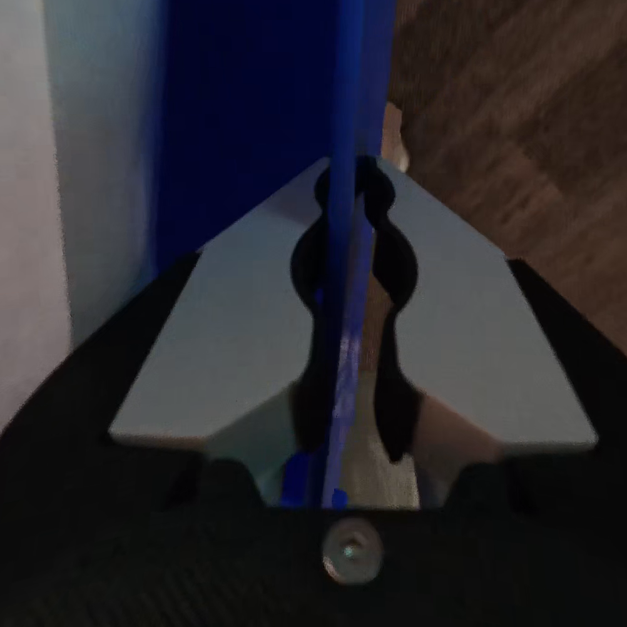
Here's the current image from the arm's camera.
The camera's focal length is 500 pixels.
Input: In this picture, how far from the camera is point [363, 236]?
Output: 145 mm
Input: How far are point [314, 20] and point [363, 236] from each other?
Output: 108 mm
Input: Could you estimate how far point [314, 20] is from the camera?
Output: 188 mm
